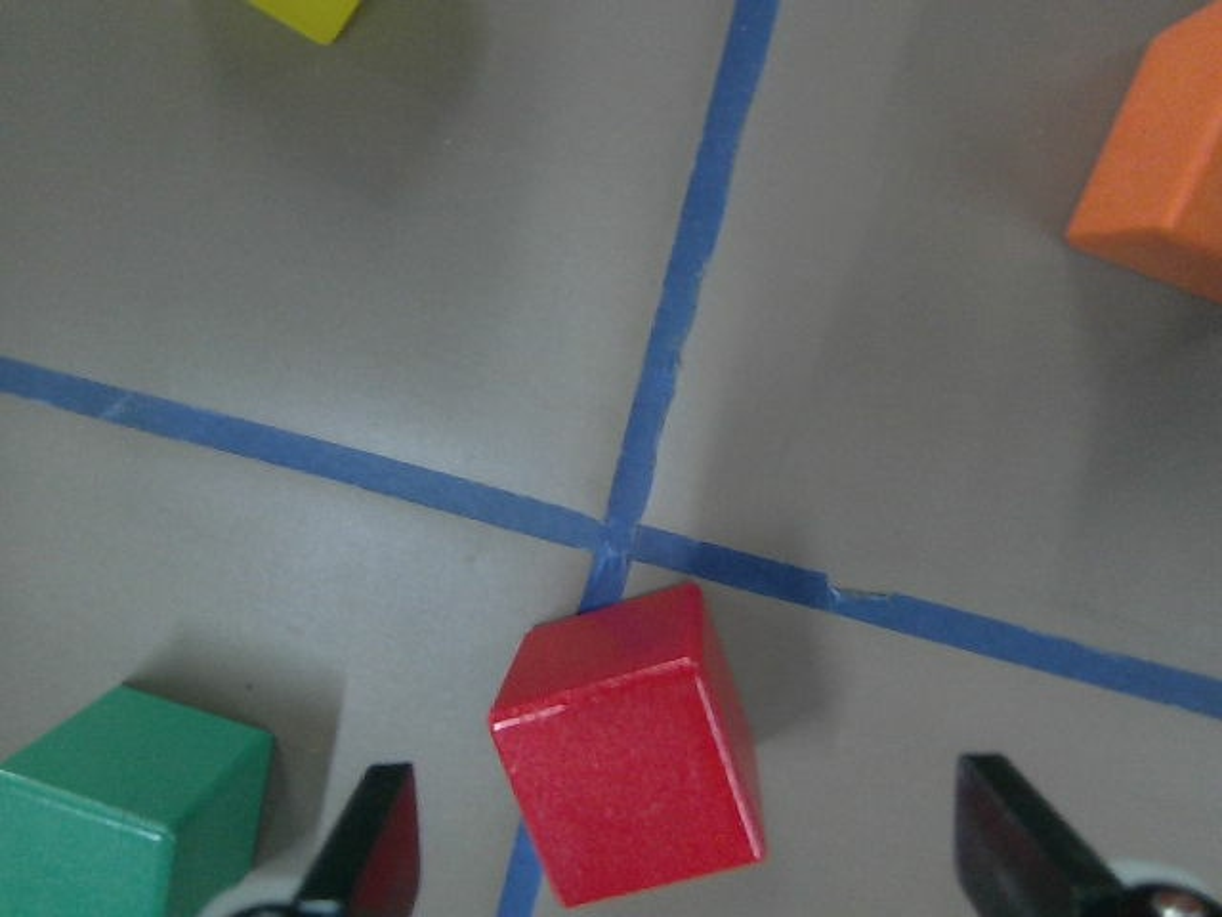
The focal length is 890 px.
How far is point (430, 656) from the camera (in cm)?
24.2
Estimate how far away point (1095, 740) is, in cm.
22.6
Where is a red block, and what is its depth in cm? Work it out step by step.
Pixel: (617, 721)
Edges: (587, 616), (663, 883)
Apparent size = sqrt((663 - 587)**2 + (883 - 616)**2) = 278 px
True size ~ 6.3 cm
Depth = focal length * true size / apparent size = 890 * 6.3 / 278 = 20.2 cm
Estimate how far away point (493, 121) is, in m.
0.214
